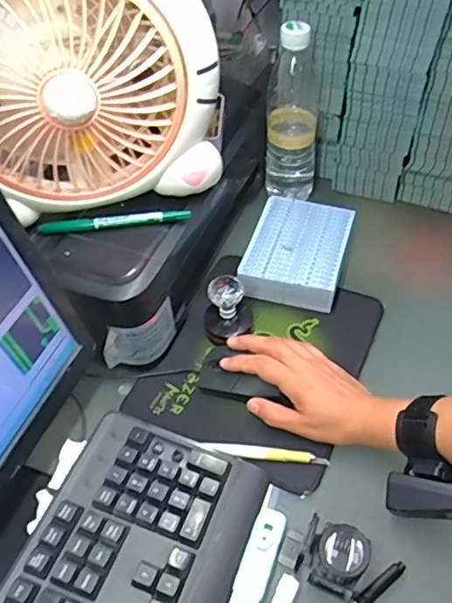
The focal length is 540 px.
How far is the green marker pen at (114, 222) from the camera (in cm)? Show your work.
Edges: (36, 230), (191, 214)
Actual size across the line of sight ≈ 15.1 cm
Apparent size = √((191 - 36)² + (230 - 214)²) = 156 px
Depth = focal length × actual size / apparent size = 540 × 15.1 / 156 = 52.3 cm
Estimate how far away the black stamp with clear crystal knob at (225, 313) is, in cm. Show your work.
Edges: (224, 274), (224, 343)
Actual size across the line of sight ≈ 7.3 cm
Apparent size = 343 - 274 = 69 px
Depth = focal length × actual size / apparent size = 540 × 7.3 / 69 = 57.1 cm
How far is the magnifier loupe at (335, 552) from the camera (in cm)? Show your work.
Edges: (348, 524), (322, 589)
Actual size across the line of sight ≈ 5.5 cm
Apparent size = √((348 - 322)² + (589 - 524)²) = 70 px
Depth = focal length × actual size / apparent size = 540 × 5.5 / 70 = 42.4 cm
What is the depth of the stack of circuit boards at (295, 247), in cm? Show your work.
Edges: (309, 201), (283, 304)
Actual size across the line of sight ≈ 12.8 cm
Apparent size = √((309 - 283)² + (304 - 201)²) = 106 px
Depth = focal length × actual size / apparent size = 540 × 12.8 / 106 = 65.2 cm
